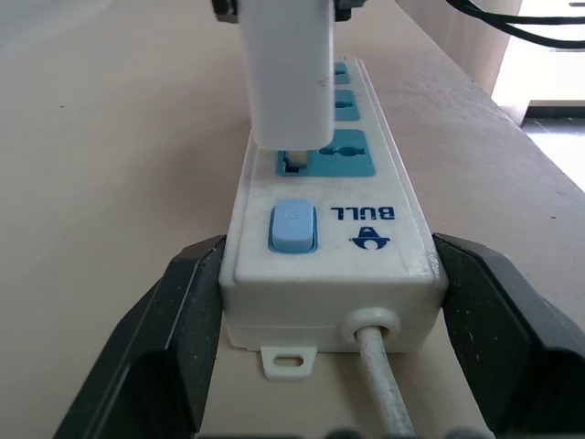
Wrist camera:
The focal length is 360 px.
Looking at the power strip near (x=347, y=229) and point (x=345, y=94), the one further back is point (x=345, y=94).
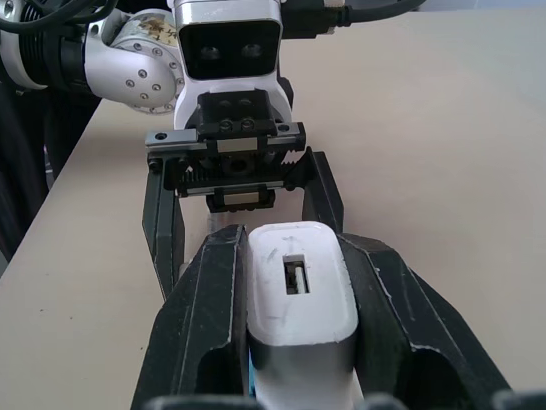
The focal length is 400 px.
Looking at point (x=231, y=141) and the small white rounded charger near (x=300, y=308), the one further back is point (x=231, y=141).
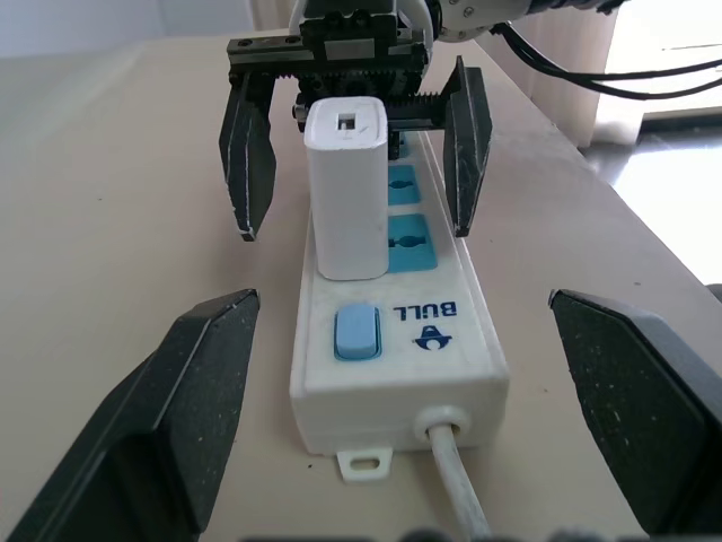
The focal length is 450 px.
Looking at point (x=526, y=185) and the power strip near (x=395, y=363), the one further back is point (x=526, y=185).
